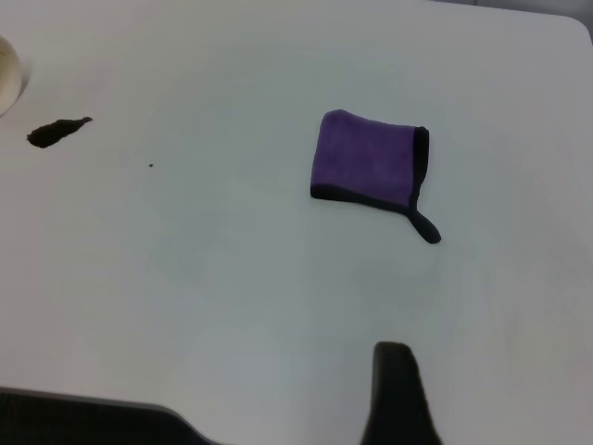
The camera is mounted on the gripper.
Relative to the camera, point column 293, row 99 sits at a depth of 652 mm.
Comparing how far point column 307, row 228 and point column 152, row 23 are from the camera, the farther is point column 152, row 23.
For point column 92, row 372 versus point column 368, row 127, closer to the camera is point column 92, row 372.
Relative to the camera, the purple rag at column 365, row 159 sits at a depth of 588 mm.
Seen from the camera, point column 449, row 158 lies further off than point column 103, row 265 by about 88 mm.
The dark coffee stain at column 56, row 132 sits 611 mm from the camera.
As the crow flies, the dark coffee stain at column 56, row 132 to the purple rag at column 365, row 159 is 331 mm.
